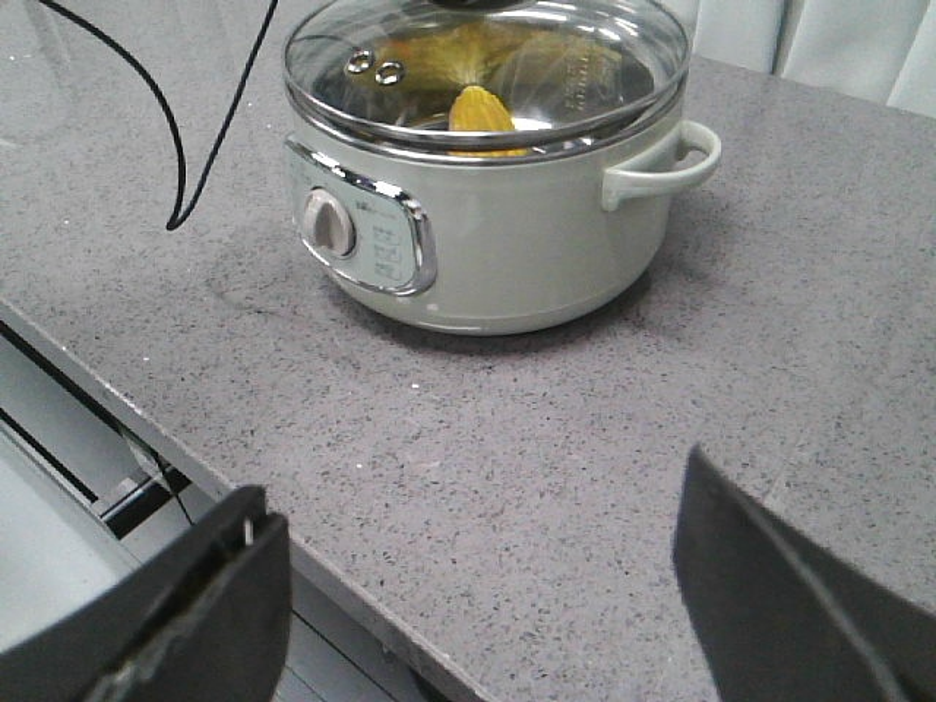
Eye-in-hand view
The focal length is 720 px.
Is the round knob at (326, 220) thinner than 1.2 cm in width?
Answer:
No
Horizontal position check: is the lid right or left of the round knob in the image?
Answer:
Right
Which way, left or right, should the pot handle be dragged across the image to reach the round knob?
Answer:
Left
